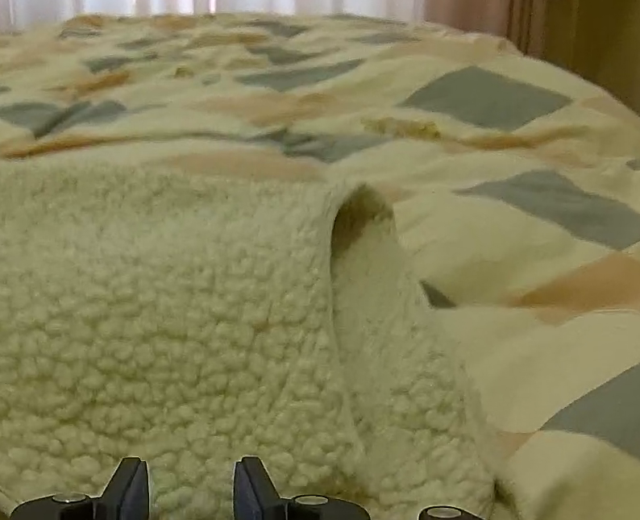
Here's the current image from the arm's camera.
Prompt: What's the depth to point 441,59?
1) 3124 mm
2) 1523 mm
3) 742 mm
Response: 3

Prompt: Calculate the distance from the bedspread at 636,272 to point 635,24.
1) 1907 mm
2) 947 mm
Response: 1

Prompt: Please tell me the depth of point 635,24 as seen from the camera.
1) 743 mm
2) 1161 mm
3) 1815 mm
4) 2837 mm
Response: 3

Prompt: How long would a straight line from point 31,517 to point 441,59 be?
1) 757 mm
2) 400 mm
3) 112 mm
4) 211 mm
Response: 1

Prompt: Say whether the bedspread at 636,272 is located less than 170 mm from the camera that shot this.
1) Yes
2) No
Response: 2

